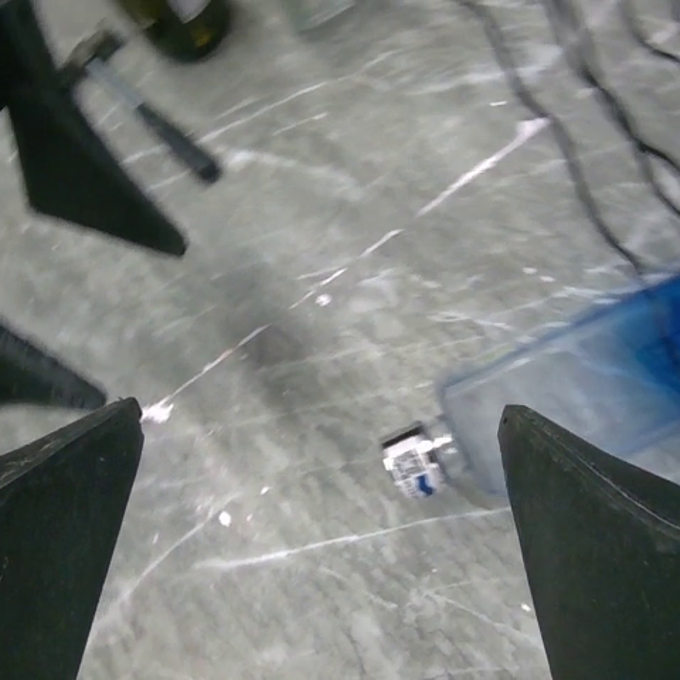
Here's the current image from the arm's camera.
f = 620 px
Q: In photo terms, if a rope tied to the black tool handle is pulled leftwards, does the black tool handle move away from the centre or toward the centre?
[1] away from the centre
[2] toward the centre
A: [1] away from the centre
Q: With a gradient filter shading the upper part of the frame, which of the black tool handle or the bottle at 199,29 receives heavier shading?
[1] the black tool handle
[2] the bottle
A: [2] the bottle
